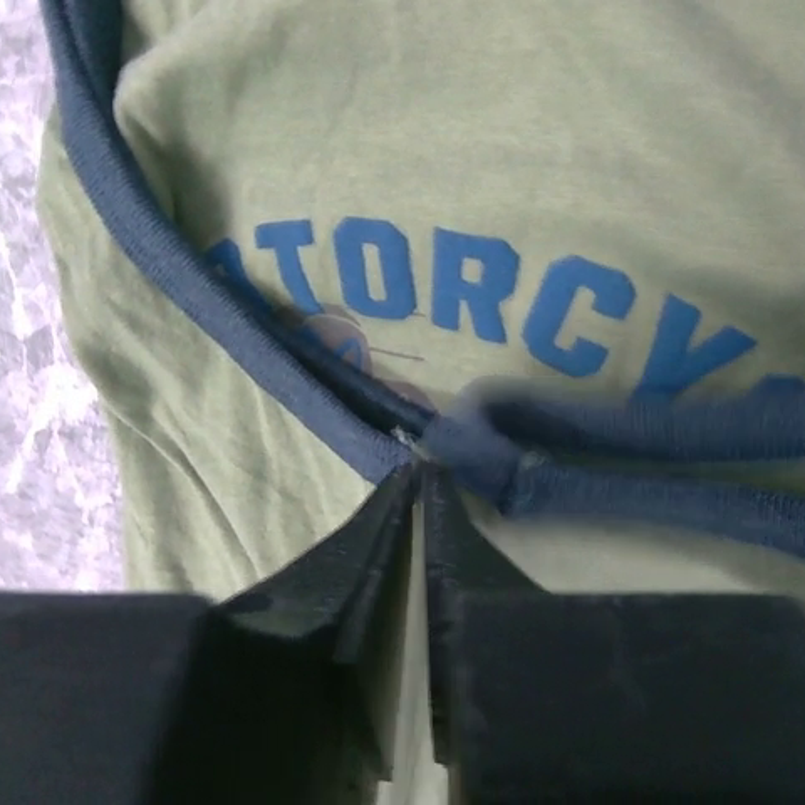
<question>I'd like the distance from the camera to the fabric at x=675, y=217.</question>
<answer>12.9 cm</answer>
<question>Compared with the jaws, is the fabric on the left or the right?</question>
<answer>right</answer>
